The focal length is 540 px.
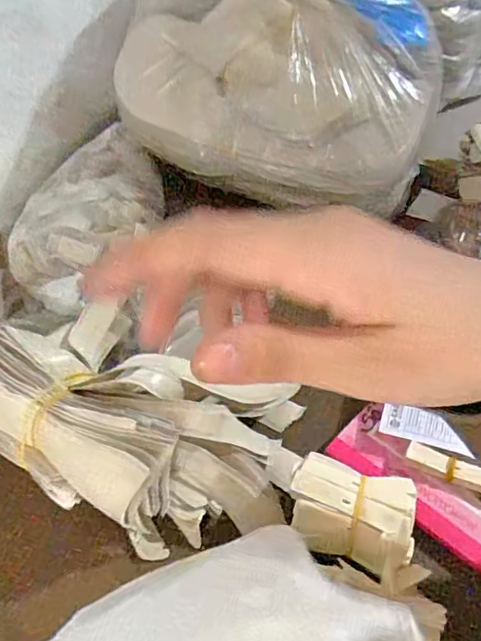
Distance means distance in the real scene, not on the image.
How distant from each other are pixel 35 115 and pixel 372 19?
34.9 cm

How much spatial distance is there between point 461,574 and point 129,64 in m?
0.497

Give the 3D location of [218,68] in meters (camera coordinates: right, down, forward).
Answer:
(-0.016, -0.216, 0.487)

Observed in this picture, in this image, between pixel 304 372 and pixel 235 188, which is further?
pixel 235 188

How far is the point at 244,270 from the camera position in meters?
0.163

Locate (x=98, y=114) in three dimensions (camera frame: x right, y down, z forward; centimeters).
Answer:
(-15.4, -22.8, 64.4)

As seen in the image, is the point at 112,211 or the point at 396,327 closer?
the point at 396,327

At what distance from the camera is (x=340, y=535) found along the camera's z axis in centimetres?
32.5

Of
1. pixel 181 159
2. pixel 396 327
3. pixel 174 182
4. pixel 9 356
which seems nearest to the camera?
pixel 396 327

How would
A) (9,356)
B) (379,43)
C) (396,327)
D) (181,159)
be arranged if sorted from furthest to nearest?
(181,159)
(379,43)
(9,356)
(396,327)

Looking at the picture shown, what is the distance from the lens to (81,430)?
0.338 meters

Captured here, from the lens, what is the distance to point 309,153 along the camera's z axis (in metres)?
0.481

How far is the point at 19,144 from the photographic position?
599mm

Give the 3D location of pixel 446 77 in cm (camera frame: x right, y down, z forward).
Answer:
(23.8, -27.8, 61.8)

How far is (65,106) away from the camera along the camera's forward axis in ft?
2.012

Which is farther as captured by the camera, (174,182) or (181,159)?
(174,182)

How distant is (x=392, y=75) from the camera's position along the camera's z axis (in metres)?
0.469

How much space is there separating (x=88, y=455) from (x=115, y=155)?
0.334m

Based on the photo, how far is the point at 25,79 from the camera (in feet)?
1.870

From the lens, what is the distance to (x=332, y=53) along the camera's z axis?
46.3cm

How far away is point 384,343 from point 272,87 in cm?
36.0

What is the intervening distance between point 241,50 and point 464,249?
27.1cm

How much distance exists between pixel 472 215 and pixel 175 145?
29.6 centimetres
